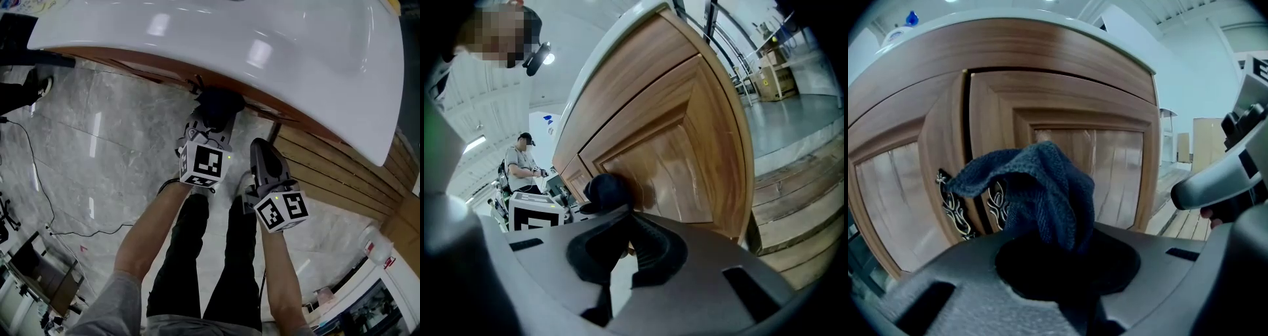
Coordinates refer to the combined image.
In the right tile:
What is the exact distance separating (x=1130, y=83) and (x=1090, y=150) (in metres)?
0.121

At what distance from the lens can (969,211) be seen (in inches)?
2.88

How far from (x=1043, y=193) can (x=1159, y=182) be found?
4.250 ft

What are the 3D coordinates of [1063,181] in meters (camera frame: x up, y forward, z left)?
(-0.009, 0.073, -0.003)

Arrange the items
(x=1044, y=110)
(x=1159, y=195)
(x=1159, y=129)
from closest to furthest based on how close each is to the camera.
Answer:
(x=1044, y=110) → (x=1159, y=129) → (x=1159, y=195)

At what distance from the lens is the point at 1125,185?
5.80 inches

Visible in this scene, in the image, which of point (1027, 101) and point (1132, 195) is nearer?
point (1027, 101)

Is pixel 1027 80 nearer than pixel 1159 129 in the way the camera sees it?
Yes

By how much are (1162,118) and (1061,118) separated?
5.825 feet

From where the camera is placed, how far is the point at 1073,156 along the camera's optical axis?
108 millimetres

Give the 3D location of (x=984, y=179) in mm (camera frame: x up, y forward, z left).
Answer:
(-8, 67, 49)

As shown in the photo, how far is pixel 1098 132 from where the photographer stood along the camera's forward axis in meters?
0.114

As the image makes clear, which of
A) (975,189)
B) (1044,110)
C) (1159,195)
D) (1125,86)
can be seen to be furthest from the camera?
(1159,195)

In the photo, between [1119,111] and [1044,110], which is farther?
[1119,111]

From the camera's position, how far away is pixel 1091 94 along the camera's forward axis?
96mm

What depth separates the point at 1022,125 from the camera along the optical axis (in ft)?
0.267

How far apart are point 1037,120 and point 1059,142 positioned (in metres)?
0.028

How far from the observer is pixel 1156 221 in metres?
0.424

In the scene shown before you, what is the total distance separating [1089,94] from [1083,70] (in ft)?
0.091

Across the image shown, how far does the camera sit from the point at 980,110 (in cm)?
6.7

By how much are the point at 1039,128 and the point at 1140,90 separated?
172mm

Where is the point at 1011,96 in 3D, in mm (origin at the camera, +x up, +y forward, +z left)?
(55, 73, 37)

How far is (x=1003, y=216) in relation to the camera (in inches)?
3.28
